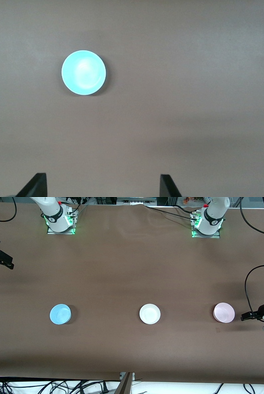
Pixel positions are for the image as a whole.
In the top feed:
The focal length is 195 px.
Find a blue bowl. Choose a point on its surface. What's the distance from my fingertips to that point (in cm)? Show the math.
Where the fingertips would meet: pixel (105, 178), depth ≈ 16.4 cm
Blue bowl: pixel (84, 72), depth ≈ 55.5 cm
Ahead = object depth - fingertip depth = 55.5 - 16.4 = 39.1 cm
Right of the fingertips ≈ -8.5 cm
Down from the fingertips ≈ -16.2 cm
Straight-line distance = √(ahead² + right² + down²) = √(39.1² + (-8.5)² + (-16.2)²) = 43.2 cm
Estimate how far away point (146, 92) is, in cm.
57.3
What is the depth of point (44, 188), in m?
0.14
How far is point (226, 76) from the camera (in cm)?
56.6
